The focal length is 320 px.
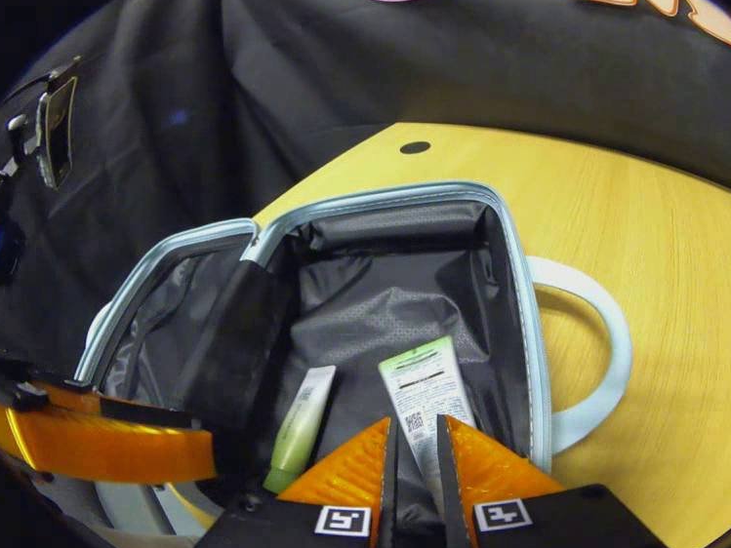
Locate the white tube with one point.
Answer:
[426,391]

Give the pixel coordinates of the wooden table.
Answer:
(713, 299)

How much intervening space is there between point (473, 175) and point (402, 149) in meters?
0.179

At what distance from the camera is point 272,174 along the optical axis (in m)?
0.901

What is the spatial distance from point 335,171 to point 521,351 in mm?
498

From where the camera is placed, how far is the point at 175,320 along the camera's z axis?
0.290 m

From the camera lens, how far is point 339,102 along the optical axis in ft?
2.058

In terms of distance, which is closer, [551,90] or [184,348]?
[184,348]

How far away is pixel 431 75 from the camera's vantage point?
1.485 ft

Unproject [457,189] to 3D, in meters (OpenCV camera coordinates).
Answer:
(0.080, -0.087, 0.262)

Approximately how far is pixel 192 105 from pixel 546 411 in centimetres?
97.3

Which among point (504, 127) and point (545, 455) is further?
point (504, 127)

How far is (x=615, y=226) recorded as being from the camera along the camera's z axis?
0.269 metres

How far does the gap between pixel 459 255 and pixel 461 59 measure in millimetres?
417

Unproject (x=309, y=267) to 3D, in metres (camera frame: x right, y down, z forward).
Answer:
(-0.060, -0.008, 0.331)

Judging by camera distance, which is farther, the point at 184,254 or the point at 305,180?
the point at 305,180

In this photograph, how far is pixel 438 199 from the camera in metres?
0.274

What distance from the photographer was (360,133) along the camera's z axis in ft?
2.253

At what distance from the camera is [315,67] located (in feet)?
1.826
